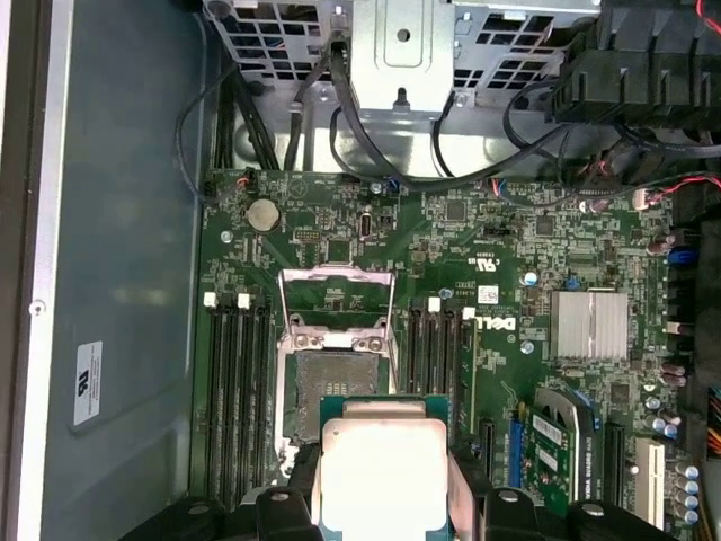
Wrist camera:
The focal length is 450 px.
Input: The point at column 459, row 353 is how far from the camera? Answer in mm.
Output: The camera is 281 mm from the point at column 459, row 353.
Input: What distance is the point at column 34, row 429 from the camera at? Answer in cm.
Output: That's 13.4 cm.
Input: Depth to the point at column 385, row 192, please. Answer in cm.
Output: Roughly 28.8 cm.
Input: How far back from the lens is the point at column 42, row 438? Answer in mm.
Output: It's about 135 mm away.
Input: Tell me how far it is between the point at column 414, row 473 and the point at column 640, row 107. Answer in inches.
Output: Roughly 8.1 in.
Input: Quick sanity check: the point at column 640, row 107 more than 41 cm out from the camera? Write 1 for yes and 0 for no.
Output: 0
